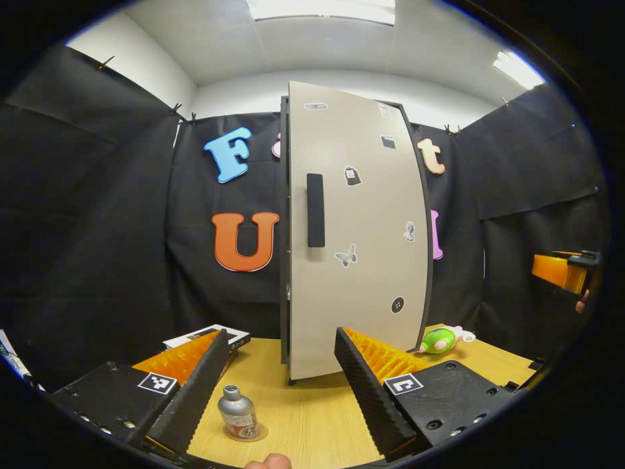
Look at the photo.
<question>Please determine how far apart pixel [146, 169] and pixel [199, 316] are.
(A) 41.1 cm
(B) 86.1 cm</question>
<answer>(B)</answer>
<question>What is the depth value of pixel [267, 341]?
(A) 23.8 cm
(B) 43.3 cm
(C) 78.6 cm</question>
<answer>(C)</answer>
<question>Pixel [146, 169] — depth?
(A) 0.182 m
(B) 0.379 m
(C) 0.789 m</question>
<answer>(C)</answer>
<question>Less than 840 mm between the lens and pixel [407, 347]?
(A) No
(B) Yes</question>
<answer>(B)</answer>
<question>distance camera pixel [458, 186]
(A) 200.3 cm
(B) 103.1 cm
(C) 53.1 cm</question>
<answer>(B)</answer>
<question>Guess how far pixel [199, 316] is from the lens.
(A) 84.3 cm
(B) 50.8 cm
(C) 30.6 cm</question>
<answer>(A)</answer>
